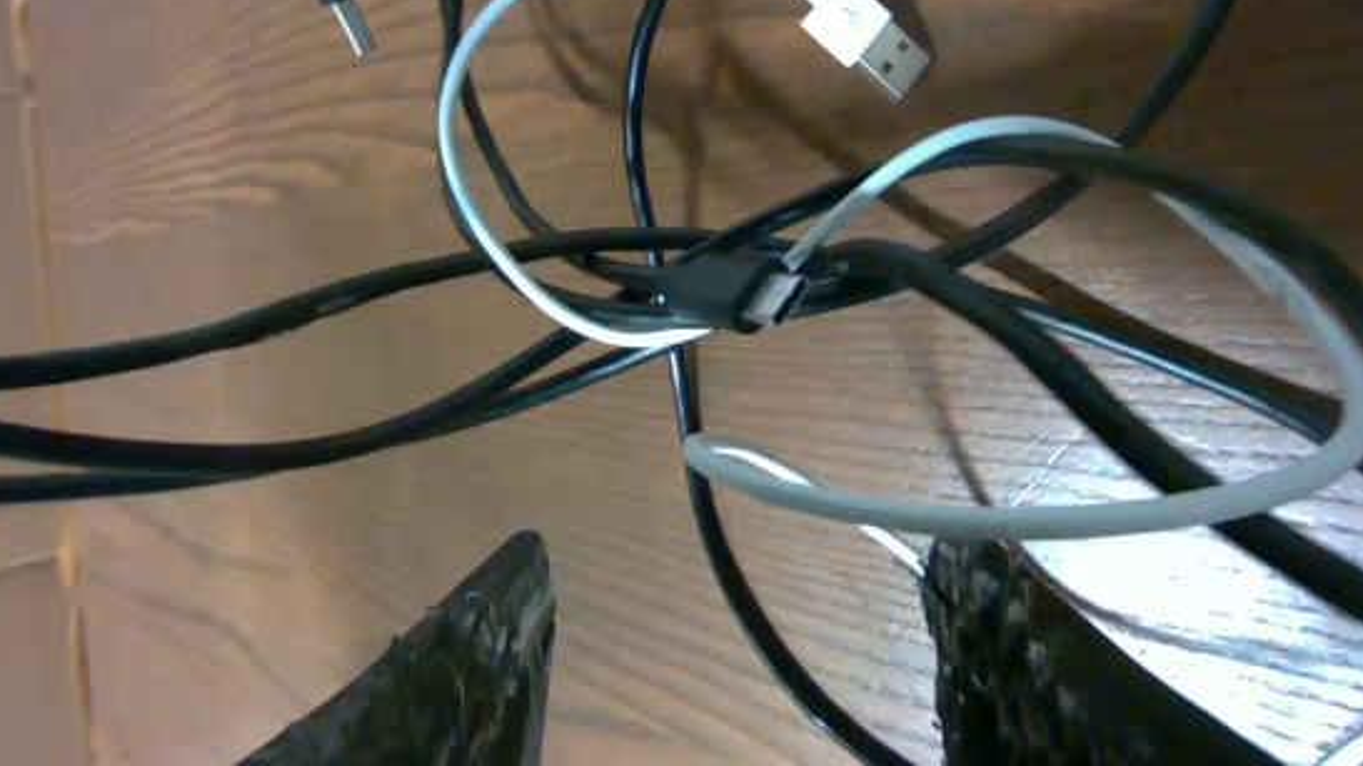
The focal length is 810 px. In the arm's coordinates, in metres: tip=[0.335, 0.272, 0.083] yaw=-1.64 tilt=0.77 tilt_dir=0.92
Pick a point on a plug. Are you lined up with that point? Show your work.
Plug: at (847, 21)
Spot straight below the gripper: (1007, 473)
Offset right in the image ≈ -0.029 m
Offset up in the image ≈ 0.093 m
Image right, in the arm's axes = (cos(yaw), sin(yaw)) = (cos(-1.64), sin(-1.64)) = (-0.069, -0.998)
Image up, in the arm's axes = (-sin(yaw), cos(yaw)) = (0.998, -0.069)
Move = offset right × image right + offset up × image up = -0.029 × (-0.069, -0.998) + 0.093 × (0.998, -0.069) = (0.095, 0.023) m
Goal = tip + move = (0.335, 0.272) + (0.095, 0.023) = (0.430, 0.295) m
Distance to move = √(0.095² + 0.023²) = 0.098 m
Lined up (within 0.02 m)? 0.098 ≥ 0.02, so no
